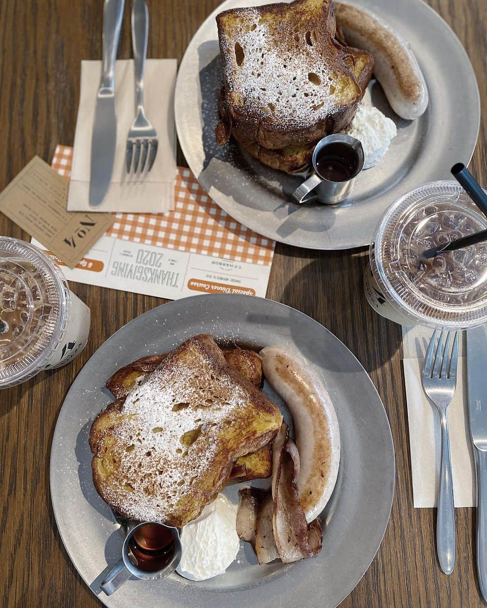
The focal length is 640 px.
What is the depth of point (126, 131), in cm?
54.8
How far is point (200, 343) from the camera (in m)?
0.474
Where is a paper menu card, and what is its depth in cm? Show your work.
Position in the image: (176, 248)
Edges: (63, 268), (271, 260)
Span in pixels = sqrt((271 - 63)^2 + (268 - 260)^2) = 208 px
Actual span ≈ 17.4 cm
Depth = focal length * actual span / span in pixels = 640 * 17.4 / 208 = 53.5 cm
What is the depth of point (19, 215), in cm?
54.4
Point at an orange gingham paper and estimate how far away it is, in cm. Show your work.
Position in the image: (185, 222)
Edges: (52, 163), (273, 255)
Span in pixels = sqrt((273 - 52)^2 + (255 - 163)^2) = 239 px
Actual span ≈ 20.0 cm
Depth = focal length * actual span / span in pixels = 640 * 20.0 / 239 = 53.6 cm
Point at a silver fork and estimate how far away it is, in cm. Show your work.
Position in the image: (443, 399)
Edges: (441, 333), (446, 572)
Span in pixels = sqrt((446 - 441)^2 + (572 - 333)^2) = 239 px
Actual span ≈ 19.0 cm
Depth = focal length * actual span / span in pixels = 640 * 19.0 / 239 = 50.9 cm
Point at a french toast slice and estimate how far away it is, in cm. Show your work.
Position in the image: (179, 435)
Edges: (107, 503), (241, 375)
Span in pixels = sqrt((241 - 107)^2 + (503 - 375)^2) = 185 px
Actual span ≈ 13.2 cm
Depth = focal length * actual span / span in pixels = 640 * 13.2 / 185 = 45.7 cm
